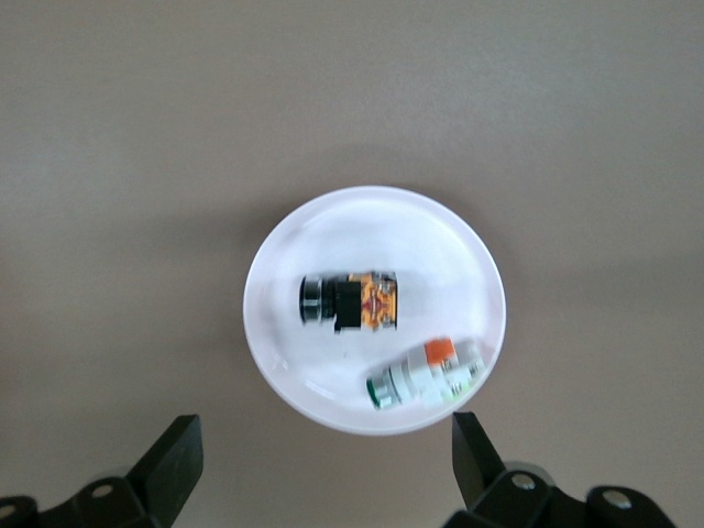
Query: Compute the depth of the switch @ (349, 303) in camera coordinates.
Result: Roughly 11.3 inches.
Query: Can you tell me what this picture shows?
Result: A round white plate holding two small switch-like parts, one black and orange and one mostly white, sits on a plain greyish-brown surface with dark gripper fingers at the bottom edge.
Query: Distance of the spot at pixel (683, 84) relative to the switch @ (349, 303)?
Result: About 10.0 inches.
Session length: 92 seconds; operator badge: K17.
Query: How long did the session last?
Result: 92 seconds
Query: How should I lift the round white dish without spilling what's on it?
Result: Keep it level and lift gently
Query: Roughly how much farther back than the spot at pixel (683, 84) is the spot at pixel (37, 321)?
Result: The gap is 3.0 inches.
